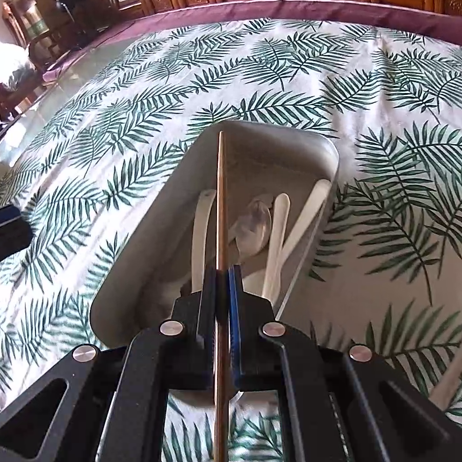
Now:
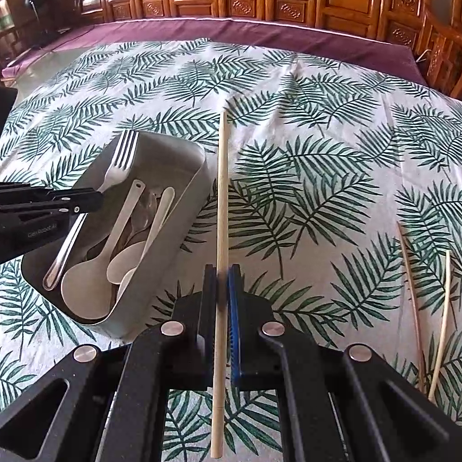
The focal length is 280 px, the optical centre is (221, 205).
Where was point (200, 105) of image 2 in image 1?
[291, 87]
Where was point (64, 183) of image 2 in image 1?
[133, 193]
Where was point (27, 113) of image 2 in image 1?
[76, 112]
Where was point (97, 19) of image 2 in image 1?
[137, 14]
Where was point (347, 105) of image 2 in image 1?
[448, 84]
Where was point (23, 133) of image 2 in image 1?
[73, 135]
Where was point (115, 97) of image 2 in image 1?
[181, 85]
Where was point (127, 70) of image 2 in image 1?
[188, 55]
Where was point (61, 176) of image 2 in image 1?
[128, 184]
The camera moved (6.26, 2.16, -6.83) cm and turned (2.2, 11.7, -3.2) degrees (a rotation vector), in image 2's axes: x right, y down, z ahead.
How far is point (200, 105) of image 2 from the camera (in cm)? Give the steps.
In image 1: (291, 87)
Lens distortion: too large to triangulate
Estimated depth ≈ 42.0 cm
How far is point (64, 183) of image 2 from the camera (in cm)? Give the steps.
In image 1: (133, 193)
Lens distortion: too large to triangulate
Estimated depth ≈ 34.5 cm
